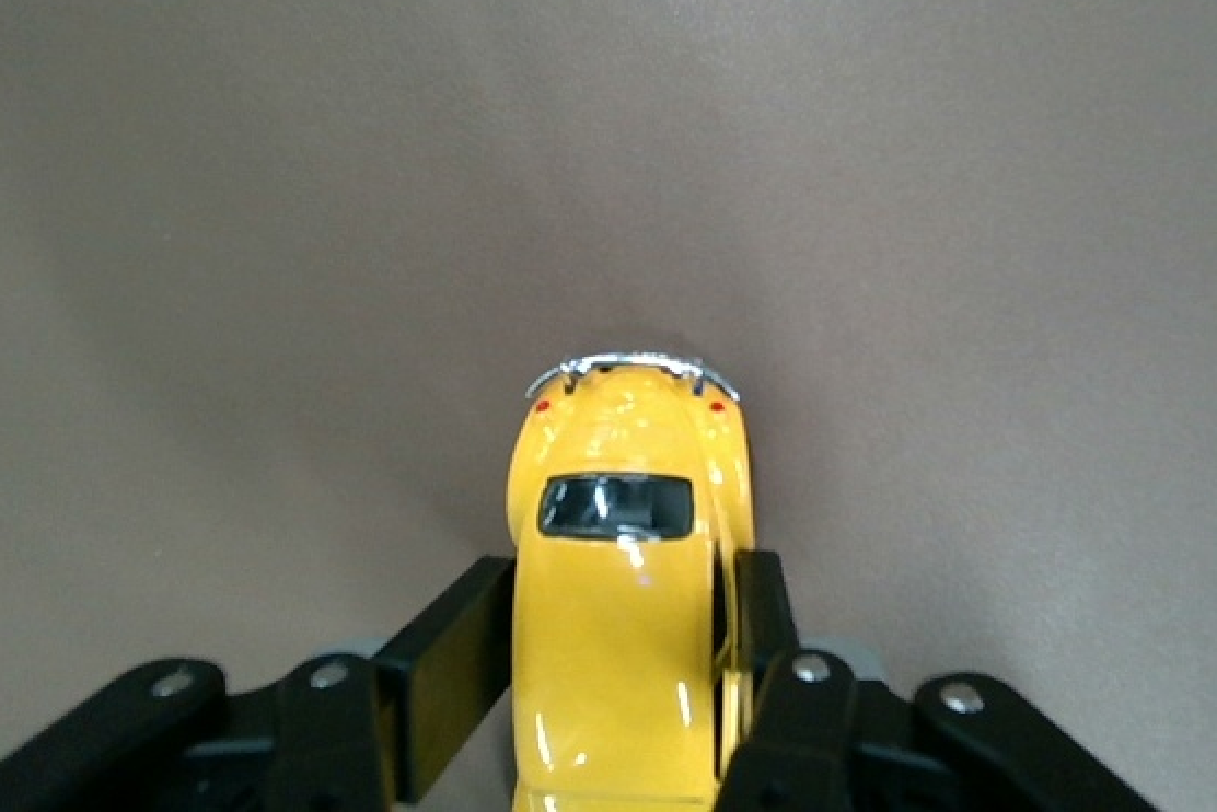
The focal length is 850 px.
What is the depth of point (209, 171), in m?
0.178
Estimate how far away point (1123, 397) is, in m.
0.166
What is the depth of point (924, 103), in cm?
16.7
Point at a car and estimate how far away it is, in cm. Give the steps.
Location: (631, 526)
Opposite edges: (515, 582), (734, 582)
Span in pixels = 734 - 515 = 219 px
Actual span: about 3.7 cm
Distance = focal length * actual span / span in pixels = 850 * 3.7 / 219 = 14.4 cm
